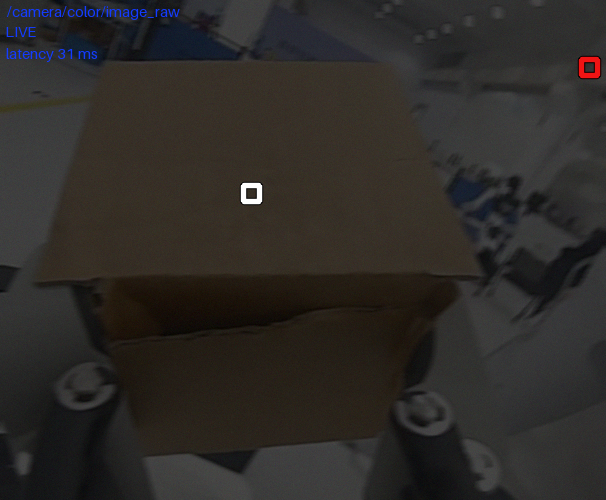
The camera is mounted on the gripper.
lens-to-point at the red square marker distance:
870 centimeters
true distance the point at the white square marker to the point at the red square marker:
1018 centimeters
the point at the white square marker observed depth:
11 centimeters
